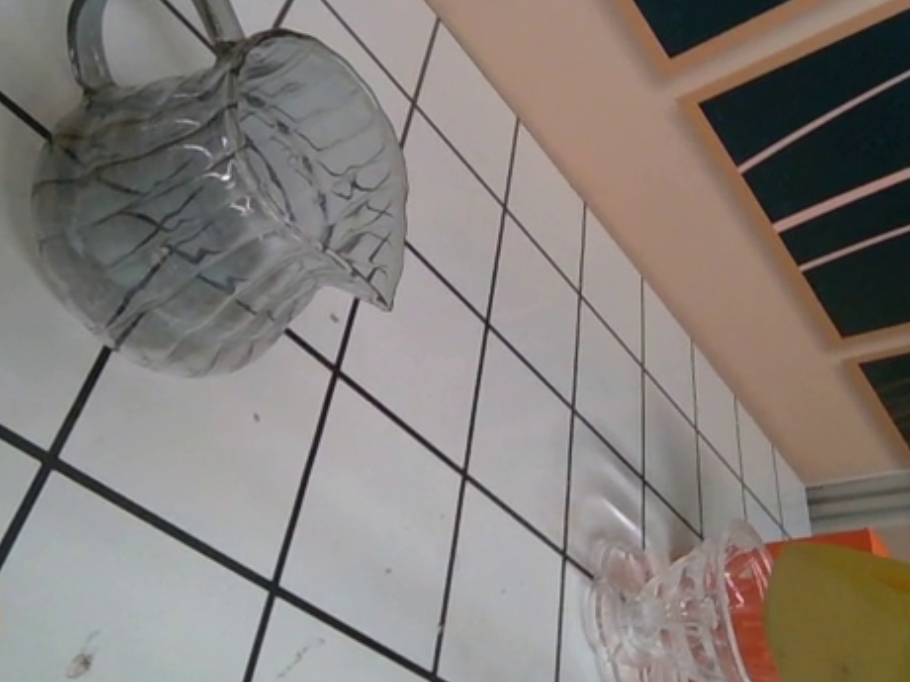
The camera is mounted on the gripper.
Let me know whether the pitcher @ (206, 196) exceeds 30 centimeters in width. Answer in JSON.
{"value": false}
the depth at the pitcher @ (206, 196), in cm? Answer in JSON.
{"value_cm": 22.4}
